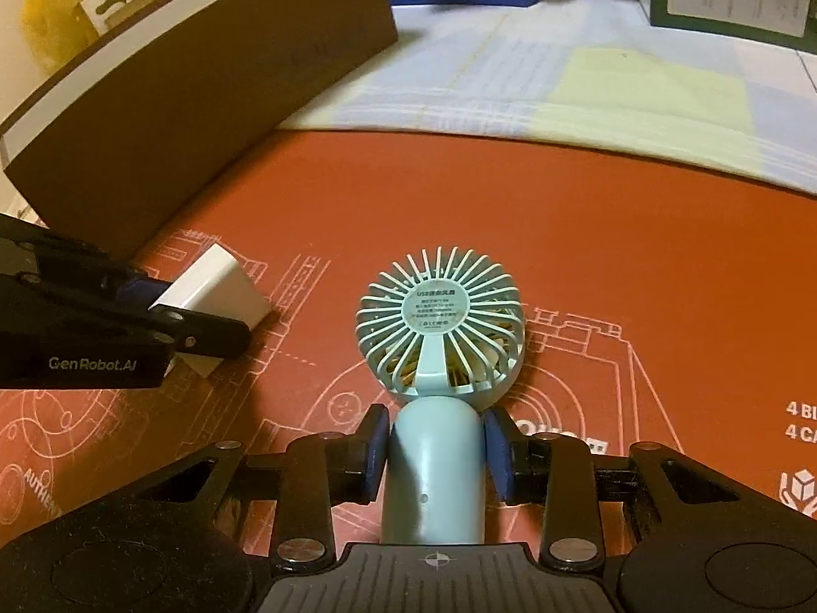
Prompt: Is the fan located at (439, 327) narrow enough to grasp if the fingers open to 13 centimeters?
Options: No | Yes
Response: Yes

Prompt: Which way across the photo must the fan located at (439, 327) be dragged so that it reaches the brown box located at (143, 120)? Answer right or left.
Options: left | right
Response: left

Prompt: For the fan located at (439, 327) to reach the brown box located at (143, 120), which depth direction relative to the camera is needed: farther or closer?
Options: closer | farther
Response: farther

